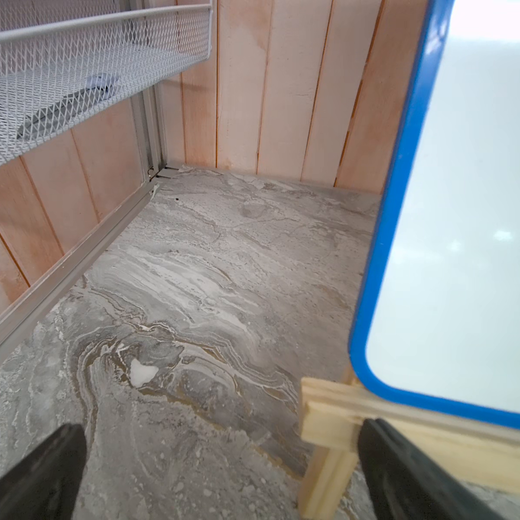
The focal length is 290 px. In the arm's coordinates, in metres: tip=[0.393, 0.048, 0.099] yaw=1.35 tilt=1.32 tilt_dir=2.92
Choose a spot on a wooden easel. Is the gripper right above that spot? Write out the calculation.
Wooden easel: at (326, 433)
Spot straight below the gripper: (222, 501)
Error right in the image ~ 0.037 m
Error up in the image ~ 0.002 m
Image right, in the arm's axes = (cos(yaw), sin(yaw)) = (cos(1.35), sin(1.35)) = (0.219, 0.976)
Image up, in the arm's axes = (-sin(yaw), cos(yaw)) = (-0.976, 0.219)
Move = error right * image right + error up * image up = 0.037 * (0.219, 0.976) + 0.002 * (-0.976, 0.219) = (0.006, 0.037) m
Target = tip + move = (0.393, 0.048) + (0.006, 0.037) = (0.399, 0.085) m
Length of the move = sqrt(0.006**2 + 0.037**2) = 0.037 m
Lined up (within 0.02 m)? 0.037 >= 0.02, so no
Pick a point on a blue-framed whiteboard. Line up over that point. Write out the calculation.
Blue-framed whiteboard: at (511, 225)
Spot straight below the gripper: (222, 501)
Error right in the image ~ 0.086 m
Error up in the image ~ 0.034 m
Image right, in the arm's axes = (cos(yaw), sin(yaw)) = (cos(1.35), sin(1.35)) = (0.219, 0.976)
Image up, in the arm's axes = (-sin(yaw), cos(yaw)) = (-0.976, 0.219)
Move = error right * image right + error up * image up = 0.086 * (0.219, 0.976) + 0.034 * (-0.976, 0.219) = (-0.014, 0.091) m
Target = tip + move = (0.393, 0.048) + (-0.014, 0.091) = (0.379, 0.139) m
Length of the move = sqrt((-0.014)**2 + 0.091**2) = 0.092 m
Lined up before moving (within 0.02 m)? 0.092 >= 0.02, so no
